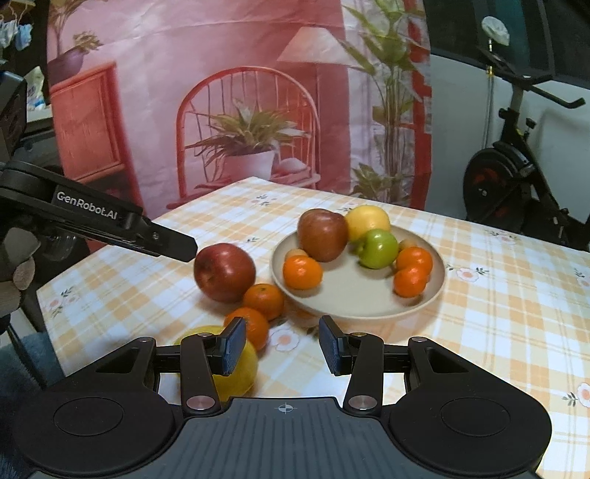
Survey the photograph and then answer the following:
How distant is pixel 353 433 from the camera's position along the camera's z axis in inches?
1.81

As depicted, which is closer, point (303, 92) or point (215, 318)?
point (215, 318)

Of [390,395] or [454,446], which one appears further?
[390,395]

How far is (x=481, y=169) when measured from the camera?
1.070 meters

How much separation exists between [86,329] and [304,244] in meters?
0.280

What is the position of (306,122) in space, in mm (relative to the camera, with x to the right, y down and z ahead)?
(73, -395, 732)

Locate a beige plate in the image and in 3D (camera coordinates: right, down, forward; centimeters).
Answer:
[354,302], at (7.2, 4.4, 26.6)

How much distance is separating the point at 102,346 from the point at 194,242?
0.170m

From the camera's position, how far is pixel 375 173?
88.5 cm

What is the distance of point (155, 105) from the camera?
57.2 cm

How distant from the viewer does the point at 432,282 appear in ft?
0.870

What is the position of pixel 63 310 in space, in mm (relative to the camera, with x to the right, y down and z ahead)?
(-303, 73, 287)

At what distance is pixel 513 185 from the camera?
86.1cm

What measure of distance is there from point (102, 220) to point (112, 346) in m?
0.188

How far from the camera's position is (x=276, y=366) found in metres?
0.214

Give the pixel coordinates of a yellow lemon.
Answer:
[240, 369]

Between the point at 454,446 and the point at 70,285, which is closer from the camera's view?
the point at 454,446

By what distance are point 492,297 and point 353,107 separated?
0.720m

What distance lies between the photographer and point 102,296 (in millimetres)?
312
